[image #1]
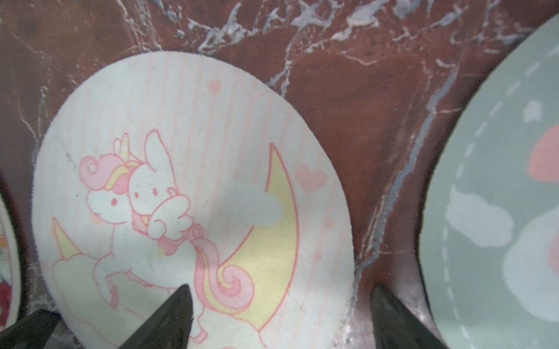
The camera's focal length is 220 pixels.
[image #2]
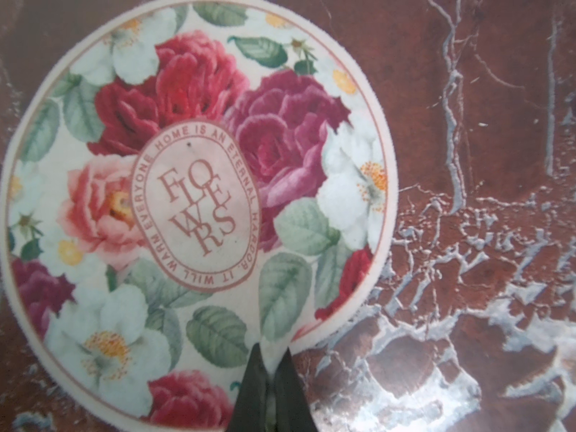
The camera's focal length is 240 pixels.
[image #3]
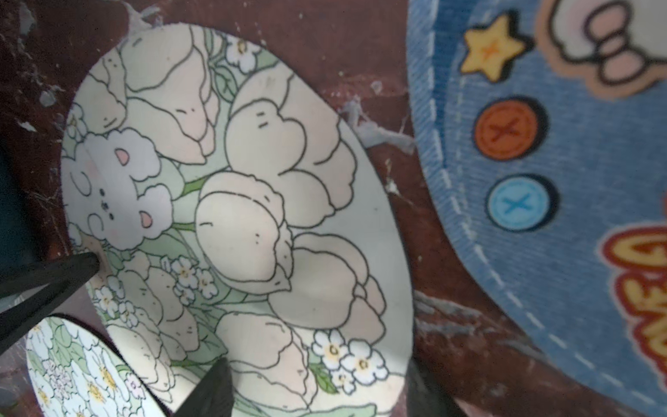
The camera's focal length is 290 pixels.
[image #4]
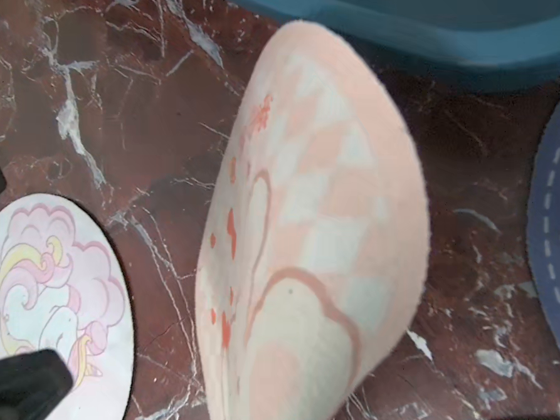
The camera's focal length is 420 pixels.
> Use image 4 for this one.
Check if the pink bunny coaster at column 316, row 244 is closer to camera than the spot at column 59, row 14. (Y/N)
Y.
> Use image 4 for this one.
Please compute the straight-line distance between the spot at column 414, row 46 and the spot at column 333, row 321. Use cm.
It's about 7.1 centimetres.
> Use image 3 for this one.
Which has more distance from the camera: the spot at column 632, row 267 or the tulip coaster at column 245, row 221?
It would be the tulip coaster at column 245, row 221.
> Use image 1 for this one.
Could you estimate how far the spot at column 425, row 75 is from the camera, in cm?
About 8.4 centimetres.
